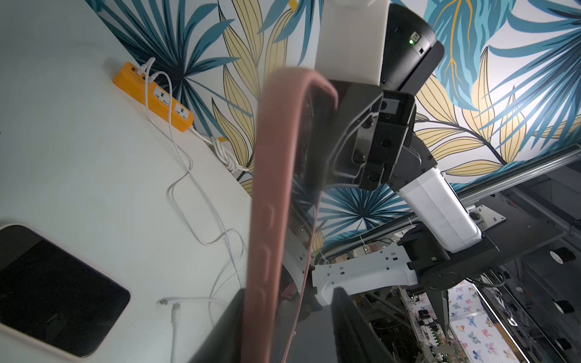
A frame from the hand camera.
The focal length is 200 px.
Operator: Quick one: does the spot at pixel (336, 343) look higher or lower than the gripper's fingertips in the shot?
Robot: lower
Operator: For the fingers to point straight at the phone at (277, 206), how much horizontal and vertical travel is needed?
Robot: left by 0.4 centimetres; up by 5.5 centimetres
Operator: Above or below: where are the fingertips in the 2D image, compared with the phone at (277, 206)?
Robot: below
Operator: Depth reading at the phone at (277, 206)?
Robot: 6.0 centimetres
